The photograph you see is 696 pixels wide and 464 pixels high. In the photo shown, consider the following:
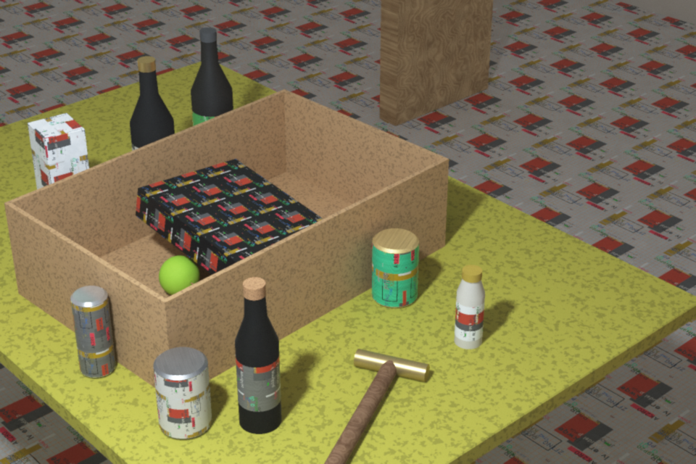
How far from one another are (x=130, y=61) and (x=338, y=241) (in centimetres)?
281.8

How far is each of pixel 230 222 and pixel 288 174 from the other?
16.55 inches

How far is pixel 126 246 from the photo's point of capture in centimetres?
220.7

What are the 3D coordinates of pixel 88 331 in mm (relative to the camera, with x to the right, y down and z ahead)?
(-375, 144, 1844)

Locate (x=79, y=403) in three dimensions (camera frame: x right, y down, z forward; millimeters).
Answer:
(-387, 247, 1840)

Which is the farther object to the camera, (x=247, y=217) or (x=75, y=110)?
(x=75, y=110)

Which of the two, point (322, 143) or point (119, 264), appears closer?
point (119, 264)

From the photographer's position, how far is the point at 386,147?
7.271ft

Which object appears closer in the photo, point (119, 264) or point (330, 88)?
point (119, 264)

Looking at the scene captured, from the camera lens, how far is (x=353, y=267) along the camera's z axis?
2045mm

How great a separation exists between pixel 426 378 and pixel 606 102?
2641 millimetres

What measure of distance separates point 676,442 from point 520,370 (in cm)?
104.9

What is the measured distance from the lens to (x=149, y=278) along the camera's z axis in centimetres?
212.1

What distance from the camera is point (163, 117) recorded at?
218.9 cm

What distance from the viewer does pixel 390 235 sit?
2.03 meters

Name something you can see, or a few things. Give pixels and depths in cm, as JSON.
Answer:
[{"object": "bottle", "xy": [470, 309], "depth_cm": 191.6}]

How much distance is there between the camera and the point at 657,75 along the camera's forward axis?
178.16 inches

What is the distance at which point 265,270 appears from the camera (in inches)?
74.41
